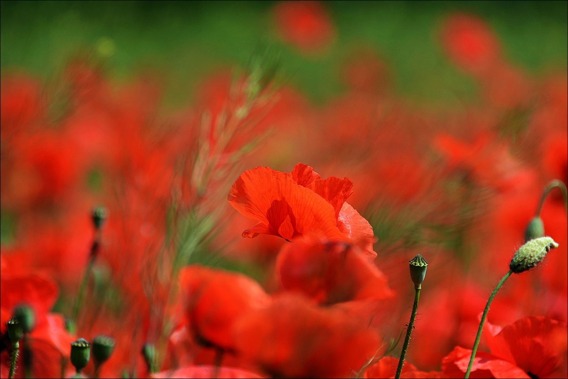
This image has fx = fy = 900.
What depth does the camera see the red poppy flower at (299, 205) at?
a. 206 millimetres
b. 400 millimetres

b

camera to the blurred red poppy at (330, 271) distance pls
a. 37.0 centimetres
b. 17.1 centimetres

a

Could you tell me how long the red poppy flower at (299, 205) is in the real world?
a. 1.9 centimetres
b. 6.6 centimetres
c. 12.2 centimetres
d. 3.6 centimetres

b

